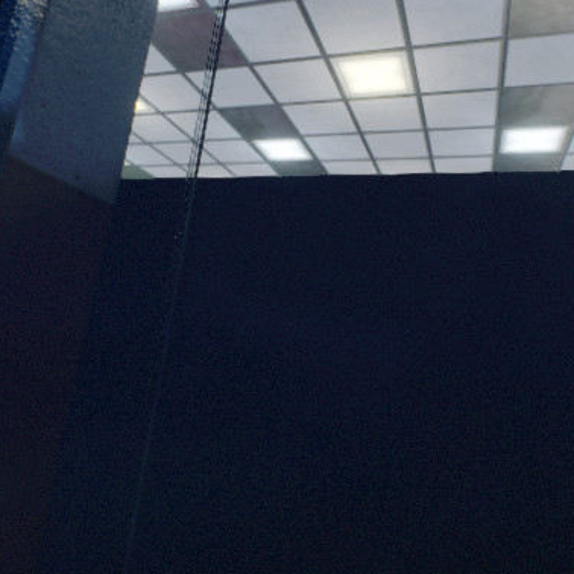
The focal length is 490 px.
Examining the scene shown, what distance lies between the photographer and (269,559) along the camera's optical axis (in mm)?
958

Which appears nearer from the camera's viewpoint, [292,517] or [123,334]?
[292,517]

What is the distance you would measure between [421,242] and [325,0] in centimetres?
397

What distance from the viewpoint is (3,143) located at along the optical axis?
885 mm

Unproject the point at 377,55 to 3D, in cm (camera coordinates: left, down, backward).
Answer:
(-94, -240, -474)

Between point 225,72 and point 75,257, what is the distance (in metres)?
4.93

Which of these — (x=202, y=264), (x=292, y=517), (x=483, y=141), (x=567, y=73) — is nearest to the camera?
(x=292, y=517)

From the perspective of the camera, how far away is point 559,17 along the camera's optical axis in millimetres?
3883

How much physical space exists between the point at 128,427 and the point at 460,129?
607 centimetres

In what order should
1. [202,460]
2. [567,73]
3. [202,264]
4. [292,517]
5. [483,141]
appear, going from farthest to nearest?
[483,141]
[567,73]
[202,264]
[202,460]
[292,517]

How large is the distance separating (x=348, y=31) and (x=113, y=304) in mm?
4227

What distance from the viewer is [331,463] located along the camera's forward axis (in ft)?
3.10

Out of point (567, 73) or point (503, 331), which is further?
point (567, 73)

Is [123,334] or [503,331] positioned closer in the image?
[503,331]

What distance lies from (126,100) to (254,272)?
0.59m

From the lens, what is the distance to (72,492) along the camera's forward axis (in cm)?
113

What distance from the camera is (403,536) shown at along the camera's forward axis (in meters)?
0.88

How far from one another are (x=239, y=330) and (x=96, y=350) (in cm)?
37

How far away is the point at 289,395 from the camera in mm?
995

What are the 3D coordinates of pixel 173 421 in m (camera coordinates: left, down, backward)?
(0.24, 0.28, -1.07)

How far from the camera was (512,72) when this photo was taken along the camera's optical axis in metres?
4.72

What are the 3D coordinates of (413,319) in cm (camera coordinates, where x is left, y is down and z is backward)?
(-24, 6, -93)

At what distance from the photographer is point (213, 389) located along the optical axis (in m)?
1.06
